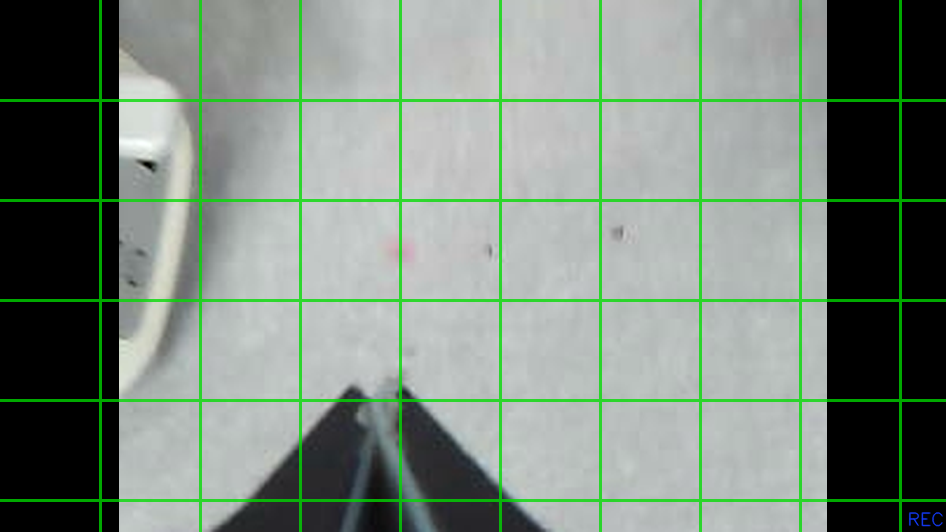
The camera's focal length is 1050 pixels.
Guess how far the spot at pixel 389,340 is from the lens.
433 mm

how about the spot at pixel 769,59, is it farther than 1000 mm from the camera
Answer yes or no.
no

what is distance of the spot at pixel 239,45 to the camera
456 mm

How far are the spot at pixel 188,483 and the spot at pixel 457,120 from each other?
187 mm

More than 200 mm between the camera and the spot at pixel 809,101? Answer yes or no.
yes

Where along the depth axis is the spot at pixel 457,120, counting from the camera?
444 mm

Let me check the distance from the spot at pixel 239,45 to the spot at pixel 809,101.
241 mm

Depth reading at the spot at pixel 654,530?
415 mm

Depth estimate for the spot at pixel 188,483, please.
430 mm

